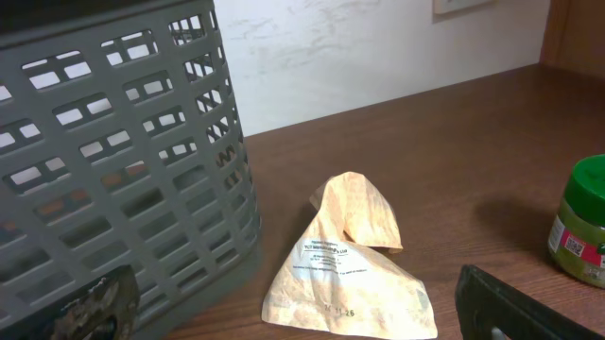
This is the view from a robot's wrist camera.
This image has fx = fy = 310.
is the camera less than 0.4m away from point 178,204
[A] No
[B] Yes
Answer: B
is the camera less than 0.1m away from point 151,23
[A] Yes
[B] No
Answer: B
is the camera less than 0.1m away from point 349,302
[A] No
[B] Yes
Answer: A
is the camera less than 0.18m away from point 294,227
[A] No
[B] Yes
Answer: A
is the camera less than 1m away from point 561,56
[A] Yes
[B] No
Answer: A
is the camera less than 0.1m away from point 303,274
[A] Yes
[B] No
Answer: B
